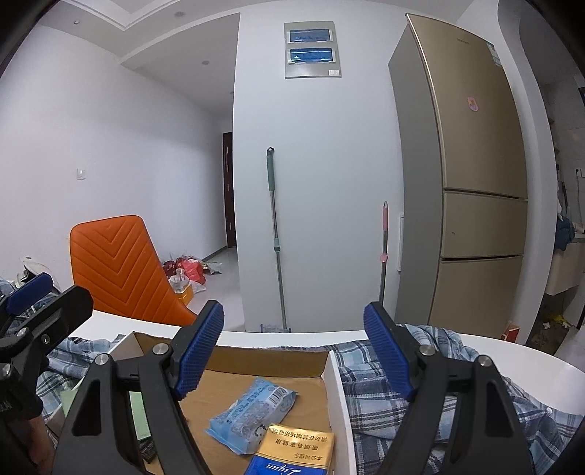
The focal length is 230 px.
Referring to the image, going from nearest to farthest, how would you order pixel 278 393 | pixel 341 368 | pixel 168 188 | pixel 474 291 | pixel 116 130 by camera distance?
pixel 278 393, pixel 341 368, pixel 474 291, pixel 116 130, pixel 168 188

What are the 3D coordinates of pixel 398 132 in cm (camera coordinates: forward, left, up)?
(104.3, -59.7, 62.2)

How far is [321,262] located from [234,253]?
2.794 meters

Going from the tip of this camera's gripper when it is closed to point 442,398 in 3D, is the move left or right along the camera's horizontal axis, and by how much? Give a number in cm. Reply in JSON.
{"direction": "right", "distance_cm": 4.8}

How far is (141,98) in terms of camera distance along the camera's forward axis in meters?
1.616

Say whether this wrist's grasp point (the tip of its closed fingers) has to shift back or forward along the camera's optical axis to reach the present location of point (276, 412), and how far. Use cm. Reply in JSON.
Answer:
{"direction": "forward", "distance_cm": 2.0}

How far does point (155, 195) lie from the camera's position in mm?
2167

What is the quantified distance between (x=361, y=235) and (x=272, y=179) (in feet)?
1.872

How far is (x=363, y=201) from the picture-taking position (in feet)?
3.794

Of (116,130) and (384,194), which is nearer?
(384,194)

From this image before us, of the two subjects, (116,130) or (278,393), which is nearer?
(278,393)

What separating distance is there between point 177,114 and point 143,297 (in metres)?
2.669

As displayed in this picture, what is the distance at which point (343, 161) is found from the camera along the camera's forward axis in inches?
44.44

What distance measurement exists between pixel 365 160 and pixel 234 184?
29.29 inches

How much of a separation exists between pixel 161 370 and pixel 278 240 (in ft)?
3.927

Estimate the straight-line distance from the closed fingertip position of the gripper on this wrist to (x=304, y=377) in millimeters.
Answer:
134

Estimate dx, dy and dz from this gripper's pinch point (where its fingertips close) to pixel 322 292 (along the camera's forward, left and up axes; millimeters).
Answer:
(1160, -182, -247)

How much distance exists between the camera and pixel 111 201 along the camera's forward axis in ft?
4.921

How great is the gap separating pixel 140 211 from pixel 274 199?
1.628 metres

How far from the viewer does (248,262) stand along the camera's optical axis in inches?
51.69

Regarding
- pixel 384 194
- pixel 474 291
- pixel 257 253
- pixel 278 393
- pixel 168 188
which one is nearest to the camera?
pixel 278 393

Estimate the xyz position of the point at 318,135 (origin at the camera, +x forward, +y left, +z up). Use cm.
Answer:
(111.7, -14.6, 59.1)

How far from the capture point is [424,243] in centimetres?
85.4

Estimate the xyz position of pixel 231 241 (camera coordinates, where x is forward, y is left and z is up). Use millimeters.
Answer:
(4150, 1136, 52)

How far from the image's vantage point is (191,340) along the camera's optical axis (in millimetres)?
80

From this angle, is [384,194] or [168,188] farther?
[168,188]

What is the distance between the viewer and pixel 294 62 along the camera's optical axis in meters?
1.025
